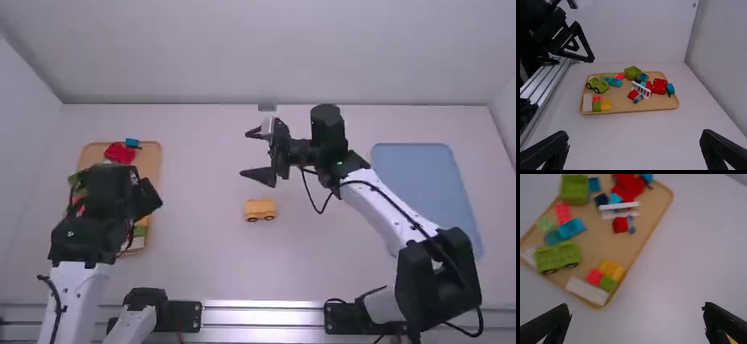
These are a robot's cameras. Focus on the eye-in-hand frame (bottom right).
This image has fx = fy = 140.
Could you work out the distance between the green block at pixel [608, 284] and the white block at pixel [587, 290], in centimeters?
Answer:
It comes to 5.1 cm.
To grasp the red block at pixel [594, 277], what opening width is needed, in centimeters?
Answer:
It's about 3.2 cm across.
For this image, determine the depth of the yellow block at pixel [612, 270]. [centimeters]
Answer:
It's about 32.6 cm away.
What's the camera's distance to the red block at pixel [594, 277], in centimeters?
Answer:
I'd estimate 31.4 cm.
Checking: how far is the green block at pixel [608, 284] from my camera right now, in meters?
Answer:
It's about 0.313 m away.
